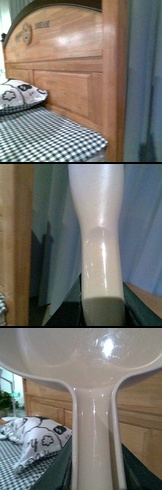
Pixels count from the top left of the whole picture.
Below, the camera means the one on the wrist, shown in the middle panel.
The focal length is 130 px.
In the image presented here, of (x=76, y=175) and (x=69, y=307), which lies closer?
(x=69, y=307)

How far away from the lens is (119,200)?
8.8 centimetres

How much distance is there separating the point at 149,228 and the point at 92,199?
0.60 meters

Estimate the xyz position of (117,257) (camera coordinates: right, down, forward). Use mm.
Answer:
(21, 7, 76)

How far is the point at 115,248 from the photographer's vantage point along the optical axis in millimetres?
77

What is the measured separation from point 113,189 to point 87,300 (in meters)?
0.07

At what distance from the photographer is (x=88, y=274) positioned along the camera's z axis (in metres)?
0.07

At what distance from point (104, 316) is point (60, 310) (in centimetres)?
2.2

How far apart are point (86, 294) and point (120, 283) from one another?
2.0cm

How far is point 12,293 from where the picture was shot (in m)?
0.45

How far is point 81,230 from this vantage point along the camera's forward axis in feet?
0.28

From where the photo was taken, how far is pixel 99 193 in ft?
0.28

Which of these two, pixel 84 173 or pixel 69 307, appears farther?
pixel 84 173

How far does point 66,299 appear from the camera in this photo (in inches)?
2.81

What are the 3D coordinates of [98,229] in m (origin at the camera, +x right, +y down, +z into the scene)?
(0.010, -0.009, 0.078)

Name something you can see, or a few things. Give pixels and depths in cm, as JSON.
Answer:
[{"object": "hand brush", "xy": [98, 214], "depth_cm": 8.1}]

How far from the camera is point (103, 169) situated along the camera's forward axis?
0.09 meters
